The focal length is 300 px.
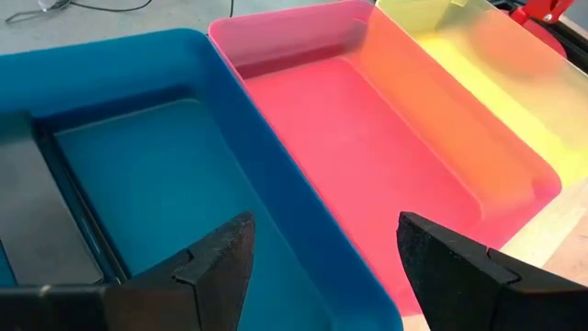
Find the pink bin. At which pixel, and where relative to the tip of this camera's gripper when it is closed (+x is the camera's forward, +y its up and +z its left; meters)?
(368, 157), offset (0.178, 0.030, -0.060)

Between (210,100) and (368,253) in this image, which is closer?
(368,253)

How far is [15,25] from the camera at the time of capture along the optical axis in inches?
53.97

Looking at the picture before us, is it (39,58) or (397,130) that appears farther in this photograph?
(397,130)

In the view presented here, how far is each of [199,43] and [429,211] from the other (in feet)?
0.79

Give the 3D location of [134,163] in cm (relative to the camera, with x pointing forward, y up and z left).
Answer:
(23.1, 0.4, 12.6)

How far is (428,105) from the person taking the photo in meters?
0.30

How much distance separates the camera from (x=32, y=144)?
0.17 metres

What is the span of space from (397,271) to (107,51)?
266 mm

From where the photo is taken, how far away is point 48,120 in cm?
21.2

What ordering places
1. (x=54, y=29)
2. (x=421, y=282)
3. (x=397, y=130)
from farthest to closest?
(x=54, y=29) > (x=397, y=130) > (x=421, y=282)

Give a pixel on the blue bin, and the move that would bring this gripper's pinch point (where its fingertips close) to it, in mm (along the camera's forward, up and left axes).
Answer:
(138, 175), offset (117, 14, 131)

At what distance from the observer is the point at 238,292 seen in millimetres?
87

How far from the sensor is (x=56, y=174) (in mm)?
163

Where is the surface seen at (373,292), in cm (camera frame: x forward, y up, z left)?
(15.4, -6.4, -4.0)

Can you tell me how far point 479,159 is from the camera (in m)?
0.28

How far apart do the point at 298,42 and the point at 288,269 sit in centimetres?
22.2

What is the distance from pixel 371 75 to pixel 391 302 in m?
0.27

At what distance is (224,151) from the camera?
0.25 meters
